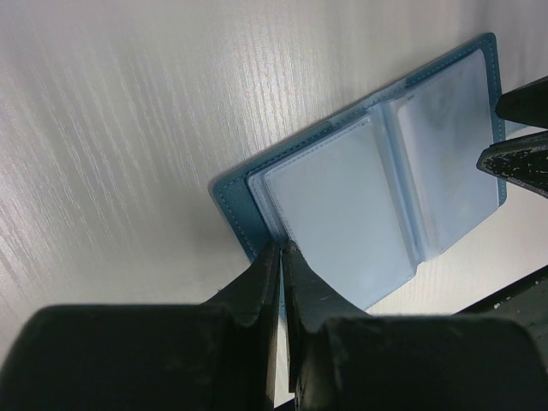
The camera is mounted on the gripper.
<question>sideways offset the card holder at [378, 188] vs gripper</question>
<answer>1.8 in right, more or less.</answer>
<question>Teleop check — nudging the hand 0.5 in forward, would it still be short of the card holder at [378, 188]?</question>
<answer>yes</answer>
